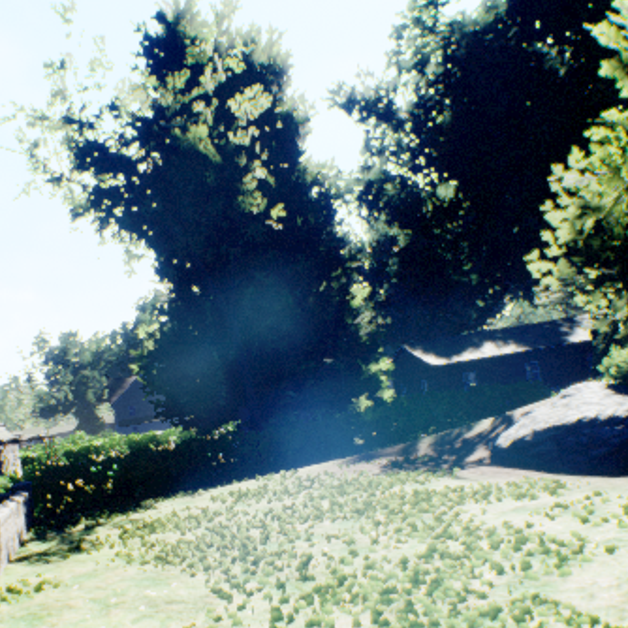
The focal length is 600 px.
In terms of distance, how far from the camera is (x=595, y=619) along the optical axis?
14.8ft

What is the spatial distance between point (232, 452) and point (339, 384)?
10.6m

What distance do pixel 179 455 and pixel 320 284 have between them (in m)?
14.4

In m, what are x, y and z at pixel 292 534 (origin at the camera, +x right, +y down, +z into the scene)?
(-0.34, 3.37, 8.73)

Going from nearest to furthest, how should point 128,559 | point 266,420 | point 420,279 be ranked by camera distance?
point 128,559 < point 266,420 < point 420,279

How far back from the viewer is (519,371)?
157 feet

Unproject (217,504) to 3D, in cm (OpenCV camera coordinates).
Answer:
(-216, 425, 1268)

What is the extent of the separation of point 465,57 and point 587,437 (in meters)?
31.2

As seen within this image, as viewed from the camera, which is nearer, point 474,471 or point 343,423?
point 474,471

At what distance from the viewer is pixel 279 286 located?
105 ft

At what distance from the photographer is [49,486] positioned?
21.2 metres

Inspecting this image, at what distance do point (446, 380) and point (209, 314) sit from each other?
78.2ft

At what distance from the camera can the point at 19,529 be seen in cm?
1112

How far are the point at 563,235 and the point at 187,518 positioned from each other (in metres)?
8.80

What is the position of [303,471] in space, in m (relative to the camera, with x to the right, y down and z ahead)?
(-0.32, 4.44, 16.37)

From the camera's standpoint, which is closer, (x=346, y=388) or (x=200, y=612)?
(x=200, y=612)

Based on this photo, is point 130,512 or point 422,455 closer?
point 130,512

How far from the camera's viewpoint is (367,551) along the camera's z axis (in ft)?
23.9

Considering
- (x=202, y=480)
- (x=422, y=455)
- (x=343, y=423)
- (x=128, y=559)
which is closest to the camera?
(x=128, y=559)

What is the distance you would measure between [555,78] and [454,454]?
29.8 meters

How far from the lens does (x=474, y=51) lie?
1538 inches

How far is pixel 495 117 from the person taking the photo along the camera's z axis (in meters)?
40.4

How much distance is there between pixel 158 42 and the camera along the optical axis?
31.9 meters
